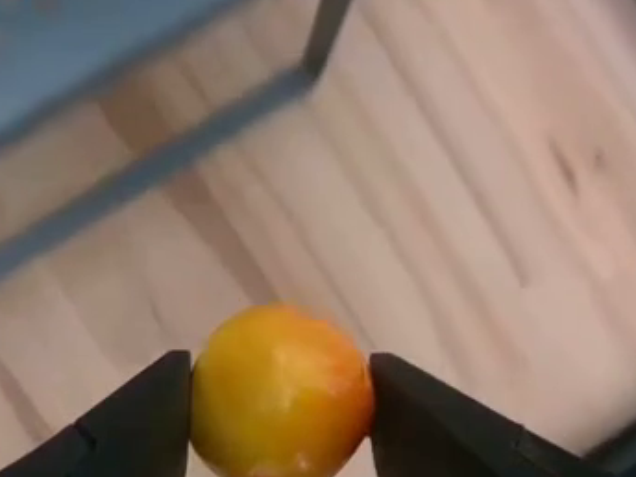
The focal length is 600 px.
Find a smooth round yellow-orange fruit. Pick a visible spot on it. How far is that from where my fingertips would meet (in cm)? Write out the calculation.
Where the fingertips would meet: at (291, 372), depth ≈ 10.9 cm
Smooth round yellow-orange fruit: at (281, 396), depth ≈ 9.4 cm
Ahead = object depth - fingertip depth = 9.4 - 10.9 = -1.5 cm
Right of the fingertips ≈ -0.3 cm
Down from the fingertips ≈ 0.1 cm
Distance = sqrt(ahead^2 + right^2 + down^2) = sqrt((-1.5)^2 + (-0.3)^2 + 0.1^2) = 1.5 cm
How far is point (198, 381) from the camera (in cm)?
10.1
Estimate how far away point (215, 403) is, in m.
0.098
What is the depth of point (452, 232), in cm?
31.4
